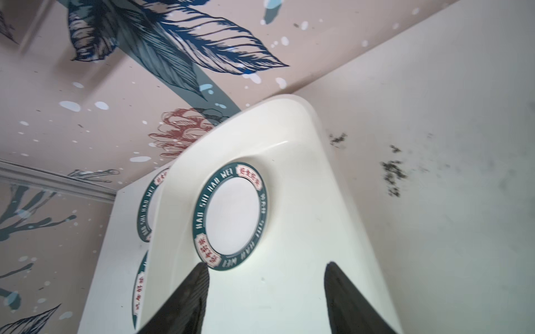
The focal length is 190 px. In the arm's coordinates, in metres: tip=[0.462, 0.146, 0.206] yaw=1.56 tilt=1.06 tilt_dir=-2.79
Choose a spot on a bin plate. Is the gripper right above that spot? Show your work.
Bin plate: at (230, 216)
Spot straight below the gripper: (347, 273)
Error right in the image ≈ -0.188 m
Error up in the image ≈ 0.085 m
Image right, in the arm's axes = (cos(yaw), sin(yaw)) = (cos(1.56), sin(1.56)) = (0.011, 1.000)
Image up, in the arm's axes = (-sin(yaw), cos(yaw)) = (-1.000, 0.011)
Move = error right * image right + error up * image up = -0.188 * (0.011, 1.000) + 0.085 * (-1.000, 0.011) = (-0.087, -0.187) m
New position = tip + move = (0.462, 0.146) + (-0.087, -0.187) = (0.375, -0.041) m
Distance to move = sqrt((-0.087)^2 + (-0.187)^2) = 0.206 m
Lined up (within 0.02 m)? 0.206 >= 0.02, so no
